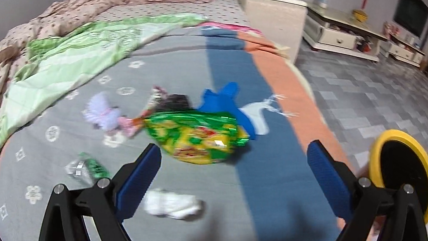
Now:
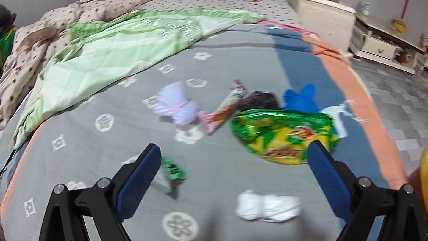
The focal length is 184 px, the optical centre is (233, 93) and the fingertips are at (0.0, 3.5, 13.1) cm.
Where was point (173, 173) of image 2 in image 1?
[97, 173]
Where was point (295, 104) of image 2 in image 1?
[208, 104]
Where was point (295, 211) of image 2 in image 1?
[191, 209]
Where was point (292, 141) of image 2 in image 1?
[192, 141]
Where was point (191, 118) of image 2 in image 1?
[114, 124]
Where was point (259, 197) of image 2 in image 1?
[161, 194]
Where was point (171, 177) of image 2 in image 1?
[95, 176]
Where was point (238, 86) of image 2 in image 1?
[158, 91]
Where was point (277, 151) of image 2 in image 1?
[183, 151]
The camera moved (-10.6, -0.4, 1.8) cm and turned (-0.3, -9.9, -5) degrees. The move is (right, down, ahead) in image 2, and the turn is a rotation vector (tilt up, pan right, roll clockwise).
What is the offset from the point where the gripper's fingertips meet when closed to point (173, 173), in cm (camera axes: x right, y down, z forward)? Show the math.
Same point in image 1: (97, 173)
Lens distortion: too large to triangulate
Depth ≈ 23.1 cm
Right of the camera ≈ -8.4 cm
Down from the camera ≈ 11.3 cm
Offset = (right, down, depth) - fingertips = (-8.4, 11.3, 23.1) - (0.0, 3.5, 13.1) = (-8.4, 7.8, 10.0) cm
Between the fingers? no
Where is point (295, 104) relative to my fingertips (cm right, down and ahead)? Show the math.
Same point in image 1: (208, 104)
Lens distortion: small
Corrected for the turn = (208, 104) rotated by (0.3, 9.9, 5) degrees = (239, 102)
Parallax in x = 239 - 295 = -56 px
Pixels from centre = 239 - 233 = 6 px
Depth = (focal length · move right - pixels from centre · move ahead) / parallax = (184 · (-10.6) - 6 · 1.8) / (-56) = (-1950.4 - 10.8) / (-56) = -1961.2 / (-56) = 35.0 cm
Right of the camera ≈ 12.3 cm
Down from the camera ≈ 2.2 cm
Offset = (right, down, depth) - fingertips = (12.3, 2.2, 35.0) - (0.0, 3.5, 13.1) = (12.3, -1.3, 21.9) cm
Between the fingers? no
